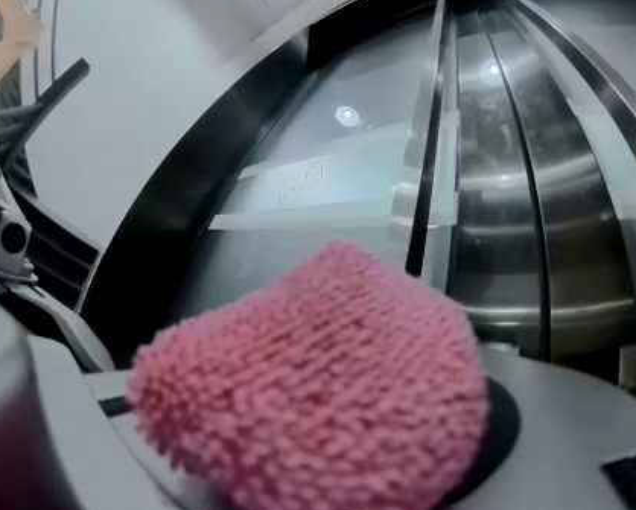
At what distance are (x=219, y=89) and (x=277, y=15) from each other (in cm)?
184.2

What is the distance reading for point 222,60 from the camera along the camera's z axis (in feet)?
11.043

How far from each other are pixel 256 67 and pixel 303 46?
0.406 meters

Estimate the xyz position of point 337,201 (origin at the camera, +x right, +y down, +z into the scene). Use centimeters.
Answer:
(3.1, -9.2, 39.3)

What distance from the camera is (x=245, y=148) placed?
867mm

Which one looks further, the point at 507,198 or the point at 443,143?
the point at 443,143

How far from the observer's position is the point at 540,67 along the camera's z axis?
20.0 cm

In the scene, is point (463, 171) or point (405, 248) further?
point (463, 171)

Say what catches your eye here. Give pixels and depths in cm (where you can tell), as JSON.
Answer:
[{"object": "cloth", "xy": [320, 419]}, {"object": "bar", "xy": [429, 143], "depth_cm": 19.9}]

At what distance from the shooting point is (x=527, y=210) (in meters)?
0.173

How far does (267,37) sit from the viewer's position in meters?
3.291

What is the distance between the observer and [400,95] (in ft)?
1.413

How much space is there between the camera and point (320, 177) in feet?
1.521

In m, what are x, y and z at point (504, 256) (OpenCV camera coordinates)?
(0.179, 0.008, 0.178)

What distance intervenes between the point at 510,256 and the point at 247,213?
22.48 inches

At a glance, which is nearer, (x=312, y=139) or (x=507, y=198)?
(x=507, y=198)

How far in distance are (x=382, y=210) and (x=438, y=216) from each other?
90 mm

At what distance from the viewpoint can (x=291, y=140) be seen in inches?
25.95
